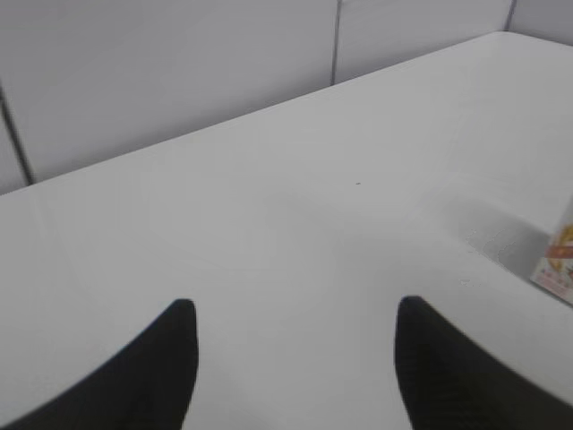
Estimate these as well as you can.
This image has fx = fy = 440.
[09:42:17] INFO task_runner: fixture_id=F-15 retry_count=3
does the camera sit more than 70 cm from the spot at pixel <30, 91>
No
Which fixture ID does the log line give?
The log line gives the fixture ID as F-15.
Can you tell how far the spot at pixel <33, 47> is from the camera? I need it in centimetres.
I'd estimate 39.0 cm.
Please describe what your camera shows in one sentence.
Two dark gripper fingers are at the bottom of the view over a mostly bare white surface, with a partly visible pale object with orange-red markings at the right edge and pale grey panels behind.
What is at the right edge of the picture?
Part of a pale object with orange-red markings
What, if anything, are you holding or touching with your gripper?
My gripper isn't holding or touching anything that I can see.
